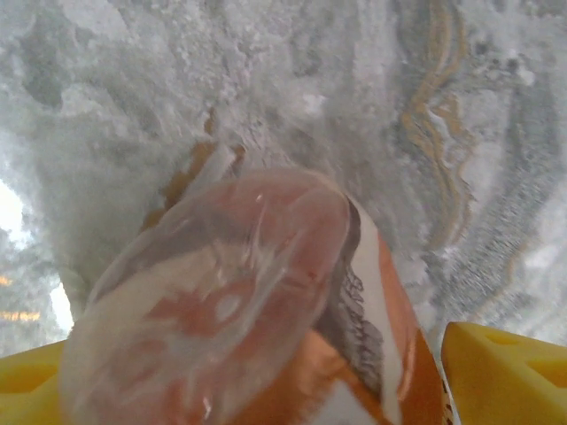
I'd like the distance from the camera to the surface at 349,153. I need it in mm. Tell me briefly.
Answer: The camera sees the surface at 349,153 at a depth of 100 millimetres.
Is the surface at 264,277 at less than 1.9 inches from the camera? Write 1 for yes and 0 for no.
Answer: 0
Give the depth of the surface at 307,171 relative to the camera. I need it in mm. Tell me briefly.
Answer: From where the picture was taken, the surface at 307,171 is about 96 millimetres away.
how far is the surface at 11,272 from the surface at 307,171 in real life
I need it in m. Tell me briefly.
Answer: Measured point to point, the surface at 307,171 and the surface at 11,272 are 0.081 metres apart.
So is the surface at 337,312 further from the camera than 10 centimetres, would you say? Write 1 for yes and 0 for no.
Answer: 0
